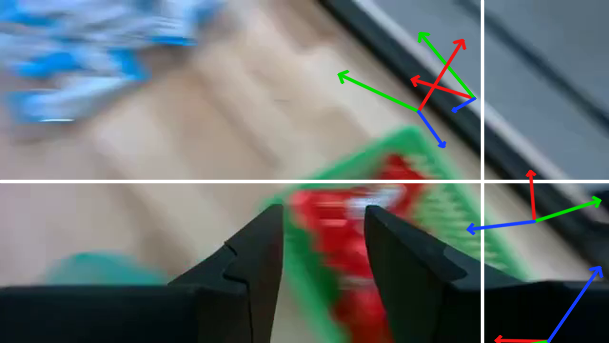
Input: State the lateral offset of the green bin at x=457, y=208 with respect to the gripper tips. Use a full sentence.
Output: The left-right offset of the green bin at x=457, y=208 with respect to the end effector is 8.3 centimeters right.
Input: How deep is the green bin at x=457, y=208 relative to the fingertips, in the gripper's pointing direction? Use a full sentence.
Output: The approach-axis offset between the TCP and the green bin at x=457, y=208 is 7.2 centimeters.
